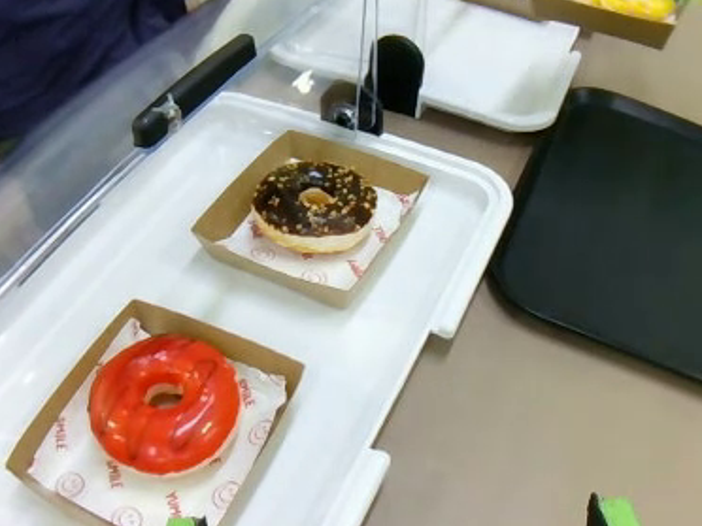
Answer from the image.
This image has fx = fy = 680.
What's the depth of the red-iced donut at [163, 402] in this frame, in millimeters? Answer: 397
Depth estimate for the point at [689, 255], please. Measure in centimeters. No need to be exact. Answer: 54
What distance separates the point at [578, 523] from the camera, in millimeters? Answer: 380
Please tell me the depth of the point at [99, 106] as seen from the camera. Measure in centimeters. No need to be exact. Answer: 32
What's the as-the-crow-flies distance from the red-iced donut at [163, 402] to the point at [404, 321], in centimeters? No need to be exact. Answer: 18
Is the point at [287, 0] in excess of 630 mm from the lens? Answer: nope
